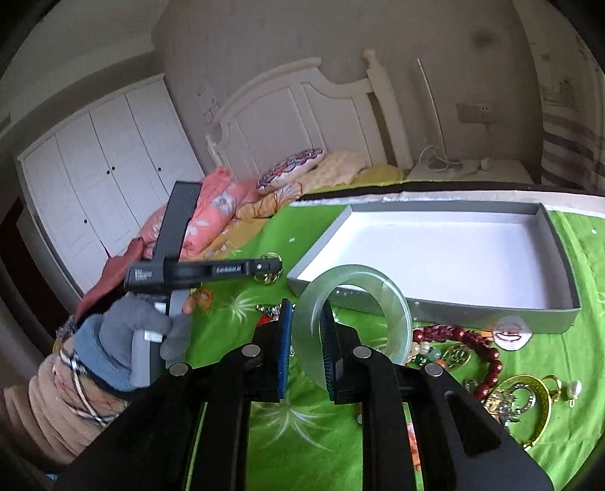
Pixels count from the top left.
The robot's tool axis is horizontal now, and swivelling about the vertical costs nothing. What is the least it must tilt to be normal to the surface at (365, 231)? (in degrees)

87

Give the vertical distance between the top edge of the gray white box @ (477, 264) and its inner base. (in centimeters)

2.6

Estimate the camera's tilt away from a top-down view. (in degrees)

62

